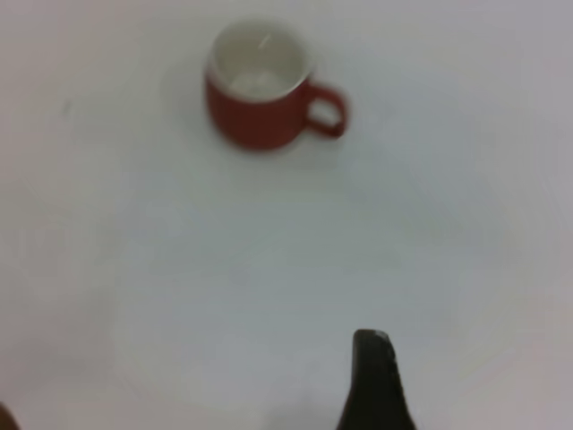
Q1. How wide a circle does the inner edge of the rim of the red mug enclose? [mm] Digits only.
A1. 75

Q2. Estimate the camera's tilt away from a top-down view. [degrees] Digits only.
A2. 21

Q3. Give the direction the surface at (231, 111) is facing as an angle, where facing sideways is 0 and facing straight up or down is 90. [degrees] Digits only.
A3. 1

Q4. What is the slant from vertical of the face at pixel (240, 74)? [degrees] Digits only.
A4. 11

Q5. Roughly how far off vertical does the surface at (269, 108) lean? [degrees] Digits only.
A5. 3

